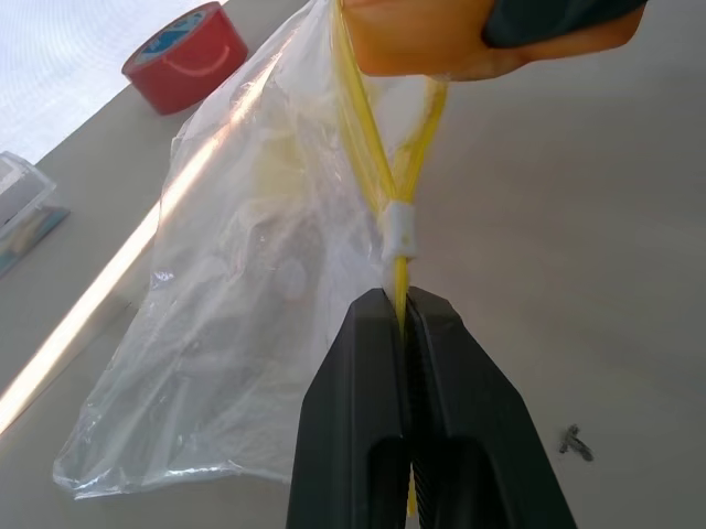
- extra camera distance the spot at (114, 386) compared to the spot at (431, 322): 0.120 m
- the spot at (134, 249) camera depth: 0.278 m
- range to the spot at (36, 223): 0.358 m
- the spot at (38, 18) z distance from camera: 0.638 m
